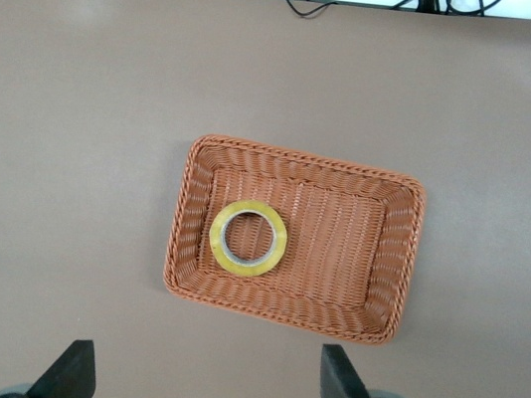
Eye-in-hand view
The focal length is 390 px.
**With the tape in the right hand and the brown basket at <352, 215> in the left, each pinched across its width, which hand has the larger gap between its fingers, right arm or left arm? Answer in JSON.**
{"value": "left arm"}

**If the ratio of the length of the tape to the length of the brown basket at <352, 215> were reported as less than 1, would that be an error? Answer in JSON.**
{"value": "no"}

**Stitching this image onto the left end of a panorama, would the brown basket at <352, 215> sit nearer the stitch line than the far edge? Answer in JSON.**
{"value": "yes"}

